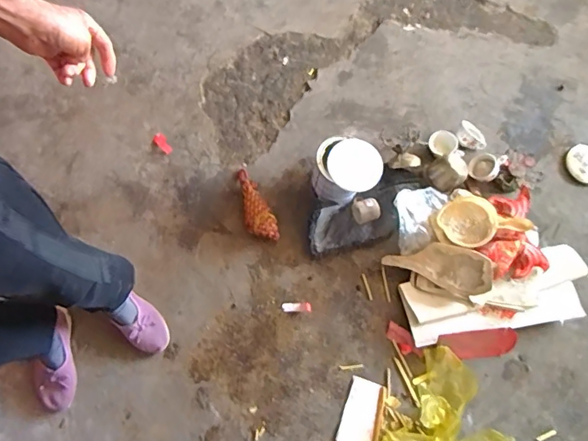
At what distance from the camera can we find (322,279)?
120.1 cm

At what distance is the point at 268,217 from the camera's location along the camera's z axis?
1.19m

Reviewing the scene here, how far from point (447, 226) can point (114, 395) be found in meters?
0.88

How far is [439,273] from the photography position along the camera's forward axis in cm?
115.1

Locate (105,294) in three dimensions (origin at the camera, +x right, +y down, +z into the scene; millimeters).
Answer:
(-372, 147, 925)

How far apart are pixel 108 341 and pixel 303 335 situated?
46.2cm

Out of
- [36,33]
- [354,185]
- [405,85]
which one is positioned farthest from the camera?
[405,85]

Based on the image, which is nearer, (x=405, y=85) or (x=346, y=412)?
(x=346, y=412)

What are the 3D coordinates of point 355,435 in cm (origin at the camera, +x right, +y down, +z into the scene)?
(14.1, 49.3, 109.8)

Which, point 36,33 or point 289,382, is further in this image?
point 289,382

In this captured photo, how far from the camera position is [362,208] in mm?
1213

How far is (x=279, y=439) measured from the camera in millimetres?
1080

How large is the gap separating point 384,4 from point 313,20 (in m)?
0.22

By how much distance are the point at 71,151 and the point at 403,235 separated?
0.89 m

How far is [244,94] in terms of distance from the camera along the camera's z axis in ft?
4.41

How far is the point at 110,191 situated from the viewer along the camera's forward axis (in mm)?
1225

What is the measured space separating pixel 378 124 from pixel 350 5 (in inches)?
16.55

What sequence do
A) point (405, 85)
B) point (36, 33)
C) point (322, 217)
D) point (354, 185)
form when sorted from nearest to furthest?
point (36, 33) < point (354, 185) < point (322, 217) < point (405, 85)

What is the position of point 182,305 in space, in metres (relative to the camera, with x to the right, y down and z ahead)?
(-0.273, 0.208, 1.152)

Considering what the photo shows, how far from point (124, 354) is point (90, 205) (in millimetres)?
388

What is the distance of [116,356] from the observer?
1104mm

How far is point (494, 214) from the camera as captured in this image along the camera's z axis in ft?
3.78
